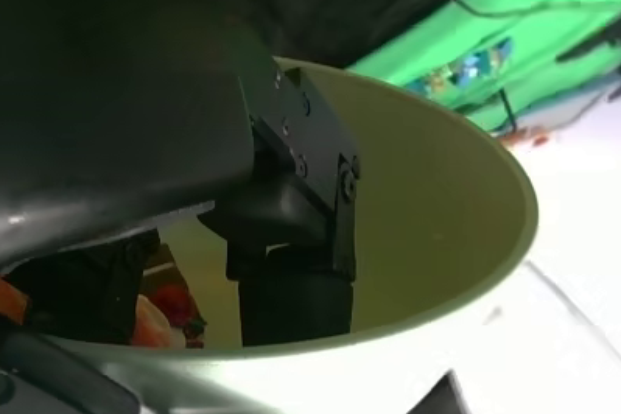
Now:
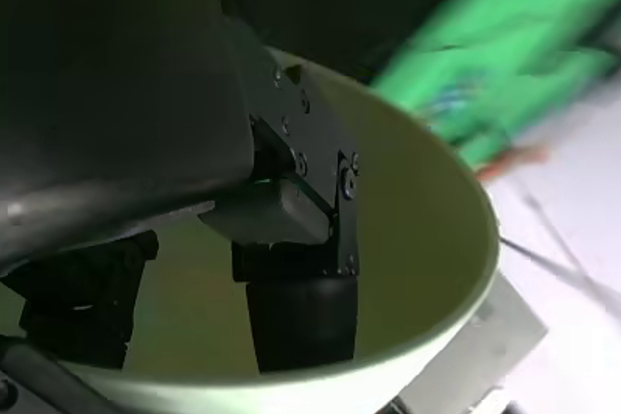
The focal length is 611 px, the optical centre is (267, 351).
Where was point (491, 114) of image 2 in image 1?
[498, 89]
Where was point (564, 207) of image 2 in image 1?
[548, 194]
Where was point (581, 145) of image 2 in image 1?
[580, 135]
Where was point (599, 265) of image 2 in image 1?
[566, 258]
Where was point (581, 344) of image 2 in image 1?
[529, 329]
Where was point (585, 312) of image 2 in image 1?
[542, 299]
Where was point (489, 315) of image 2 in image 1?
hidden
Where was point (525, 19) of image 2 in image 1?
out of view
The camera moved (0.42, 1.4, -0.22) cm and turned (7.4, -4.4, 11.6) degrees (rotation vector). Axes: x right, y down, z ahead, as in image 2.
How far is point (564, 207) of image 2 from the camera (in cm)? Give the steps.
Match in image 1: (548, 194)
Lens distortion: small
With the camera's turn undone = (548, 194) rotated by (-7.4, 4.4, -11.6) degrees = (567, 213)
Shift in y = 213 - 207 = 6 px, too small to triangulate
Estimated depth: about 161.5 cm
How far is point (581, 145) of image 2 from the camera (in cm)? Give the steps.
Match in image 1: (580, 135)
Lens distortion: small
With the camera's turn undone = (580, 135) rotated by (-7.4, 4.4, -11.6) degrees = (583, 151)
Shift in y = 151 - 145 = 6 px, too small to triangulate
Estimated depth: about 152.5 cm
